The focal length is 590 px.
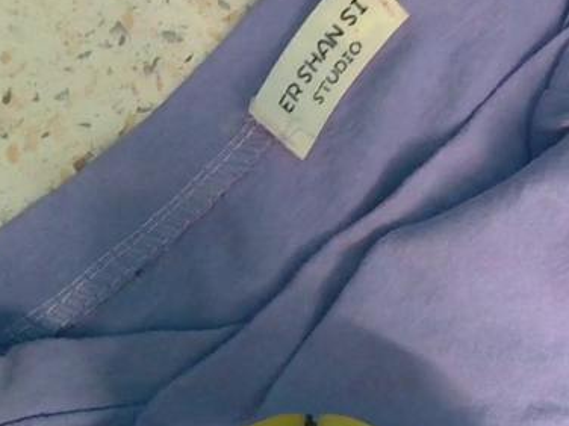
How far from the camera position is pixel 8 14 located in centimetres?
11.3

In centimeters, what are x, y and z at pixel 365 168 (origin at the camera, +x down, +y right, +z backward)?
(-1.0, 1.8, -13.3)

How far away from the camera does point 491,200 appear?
13.2 centimetres

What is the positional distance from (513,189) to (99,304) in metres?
0.092

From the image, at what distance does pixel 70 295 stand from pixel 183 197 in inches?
1.17

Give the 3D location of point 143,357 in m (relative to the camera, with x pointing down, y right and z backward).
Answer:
(0.029, -0.029, -0.120)

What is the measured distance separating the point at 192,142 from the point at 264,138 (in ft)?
0.050

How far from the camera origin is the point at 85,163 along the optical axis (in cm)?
11.8

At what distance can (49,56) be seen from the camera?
0.116m

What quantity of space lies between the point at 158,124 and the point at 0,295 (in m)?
0.045

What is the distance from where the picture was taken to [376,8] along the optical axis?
0.421ft

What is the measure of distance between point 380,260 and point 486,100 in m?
0.047

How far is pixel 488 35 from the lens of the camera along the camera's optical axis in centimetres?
14.0

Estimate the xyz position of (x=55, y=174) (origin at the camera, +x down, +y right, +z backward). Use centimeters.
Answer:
(-0.8, -4.5, -11.7)

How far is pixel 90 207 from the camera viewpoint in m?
0.118

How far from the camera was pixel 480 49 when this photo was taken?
140mm

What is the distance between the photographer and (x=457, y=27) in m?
0.138

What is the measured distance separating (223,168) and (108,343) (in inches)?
1.67

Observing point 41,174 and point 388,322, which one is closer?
point 41,174
